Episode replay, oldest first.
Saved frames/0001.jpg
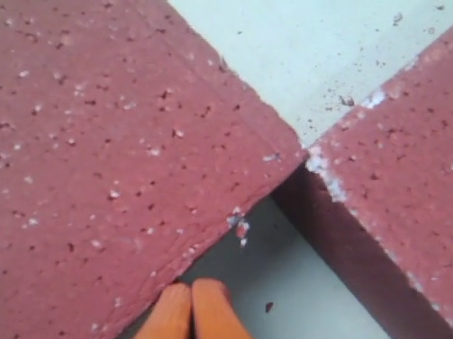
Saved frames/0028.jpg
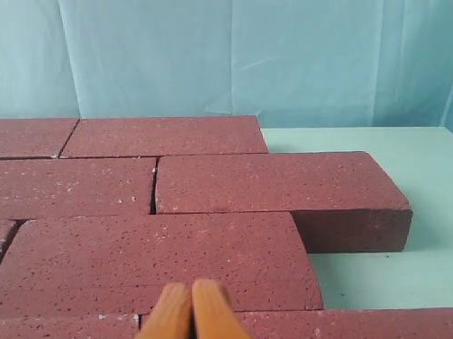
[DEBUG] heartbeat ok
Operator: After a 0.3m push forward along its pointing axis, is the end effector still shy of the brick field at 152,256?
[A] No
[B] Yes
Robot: [A] No
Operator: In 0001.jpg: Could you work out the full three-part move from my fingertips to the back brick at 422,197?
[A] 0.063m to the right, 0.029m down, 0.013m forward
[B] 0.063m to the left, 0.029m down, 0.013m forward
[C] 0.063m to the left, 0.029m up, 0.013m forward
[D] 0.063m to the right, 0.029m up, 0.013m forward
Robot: [D] 0.063m to the right, 0.029m up, 0.013m forward
